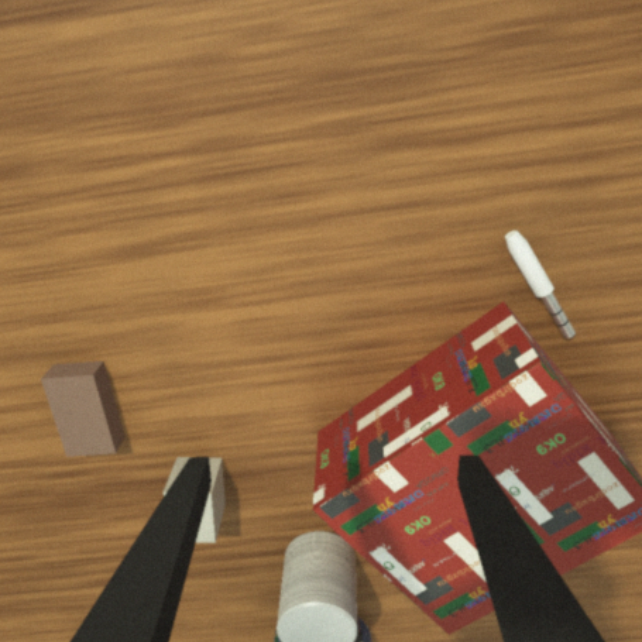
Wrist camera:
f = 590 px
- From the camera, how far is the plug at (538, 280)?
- Roughly 290 mm.
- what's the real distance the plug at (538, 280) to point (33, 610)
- Roughly 397 mm.
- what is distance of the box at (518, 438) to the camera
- Roughly 265 mm.
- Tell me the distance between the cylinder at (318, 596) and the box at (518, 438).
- Roughly 151 mm.
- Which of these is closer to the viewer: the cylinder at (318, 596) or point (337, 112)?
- Point (337, 112).
